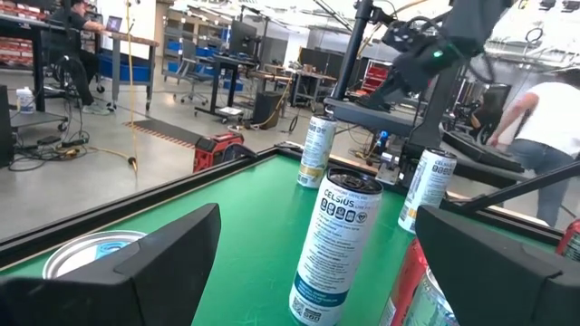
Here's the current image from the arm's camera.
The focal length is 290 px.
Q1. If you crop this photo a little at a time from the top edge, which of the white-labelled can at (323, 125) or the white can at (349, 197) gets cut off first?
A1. The white-labelled can

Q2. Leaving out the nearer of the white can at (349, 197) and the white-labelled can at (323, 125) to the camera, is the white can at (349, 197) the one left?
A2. No

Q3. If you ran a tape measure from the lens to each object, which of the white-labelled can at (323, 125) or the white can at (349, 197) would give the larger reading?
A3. The white-labelled can

